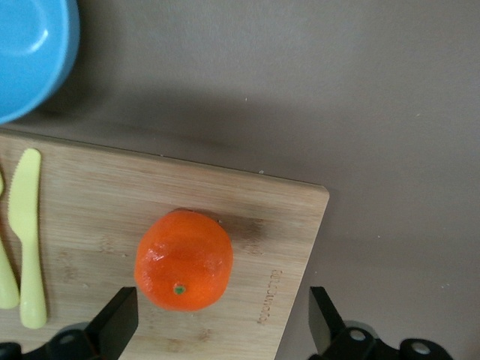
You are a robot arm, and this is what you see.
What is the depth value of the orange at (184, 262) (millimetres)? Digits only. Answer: 191
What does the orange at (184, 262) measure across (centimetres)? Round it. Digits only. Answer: 7
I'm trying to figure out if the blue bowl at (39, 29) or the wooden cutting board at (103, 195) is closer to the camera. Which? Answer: blue bowl
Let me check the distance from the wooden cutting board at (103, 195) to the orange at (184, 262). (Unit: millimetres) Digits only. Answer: 94
